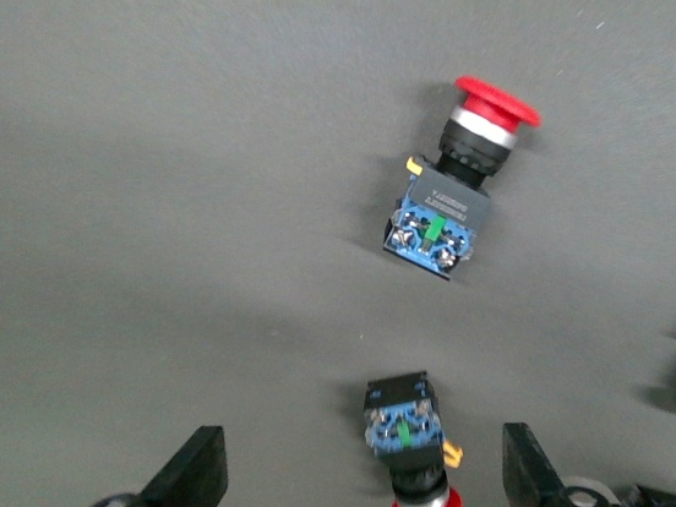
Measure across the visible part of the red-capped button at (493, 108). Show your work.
Physical span ~ 1.2 cm
Edges: (488, 120), (503, 91)
Span in pixels = sqrt((503 - 488)**2 + (120 - 91)**2) = 33 px
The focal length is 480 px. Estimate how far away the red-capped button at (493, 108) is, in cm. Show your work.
Depth = focal length * physical span / span in pixels = 480 * 1.2 / 33 = 17.5 cm
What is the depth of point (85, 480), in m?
0.27
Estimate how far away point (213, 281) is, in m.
0.23
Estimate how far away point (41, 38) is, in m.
0.20
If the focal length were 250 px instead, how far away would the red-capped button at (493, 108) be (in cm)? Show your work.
Depth = focal length * physical span / span in pixels = 250 * 1.2 / 33 = 9.1 cm
